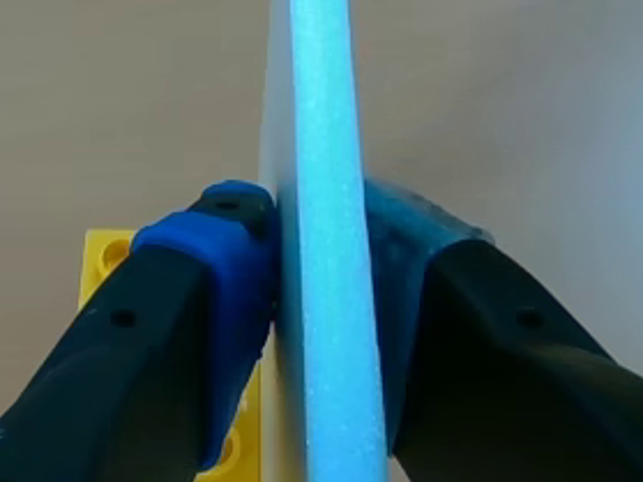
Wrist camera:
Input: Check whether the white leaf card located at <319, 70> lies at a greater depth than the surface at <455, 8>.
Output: Nope
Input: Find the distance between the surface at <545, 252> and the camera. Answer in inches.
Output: Roughly 7.9 in
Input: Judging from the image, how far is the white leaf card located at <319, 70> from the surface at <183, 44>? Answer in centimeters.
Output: Roughly 14.9 cm
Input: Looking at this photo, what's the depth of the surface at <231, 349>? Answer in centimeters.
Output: Roughly 10.8 cm
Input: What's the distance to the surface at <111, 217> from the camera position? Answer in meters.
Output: Roughly 0.220 m
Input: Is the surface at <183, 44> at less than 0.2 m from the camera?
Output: Nope
